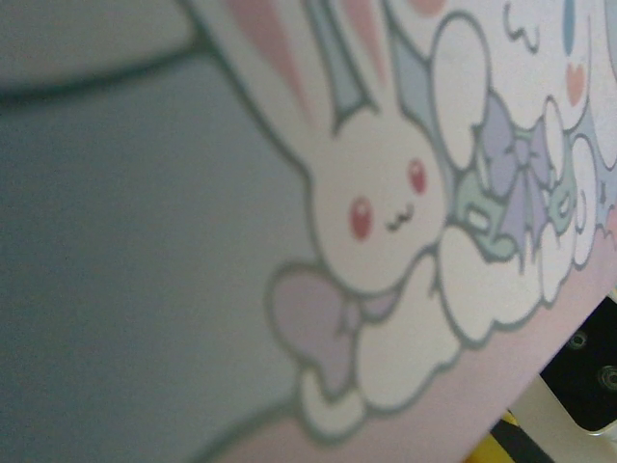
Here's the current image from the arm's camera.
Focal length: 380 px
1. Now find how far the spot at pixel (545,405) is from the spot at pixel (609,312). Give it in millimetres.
Approximately 44 mm
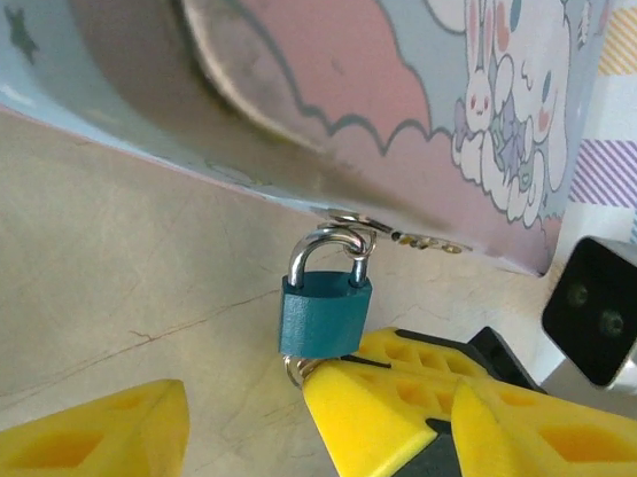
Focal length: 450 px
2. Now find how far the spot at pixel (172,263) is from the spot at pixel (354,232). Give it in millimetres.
Approximately 50 mm
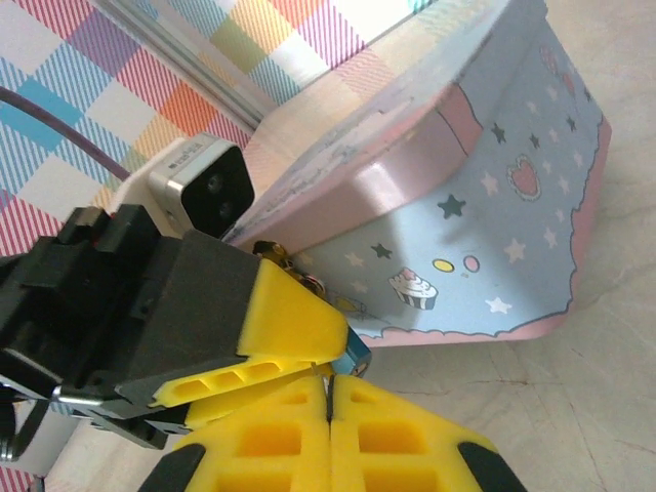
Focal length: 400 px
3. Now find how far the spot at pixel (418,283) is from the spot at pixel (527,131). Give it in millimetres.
Approximately 57 mm
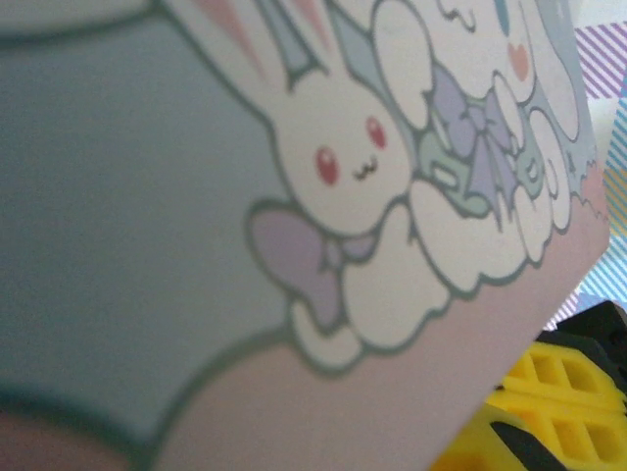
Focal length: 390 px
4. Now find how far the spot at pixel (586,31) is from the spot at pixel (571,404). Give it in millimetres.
Approximately 568 mm
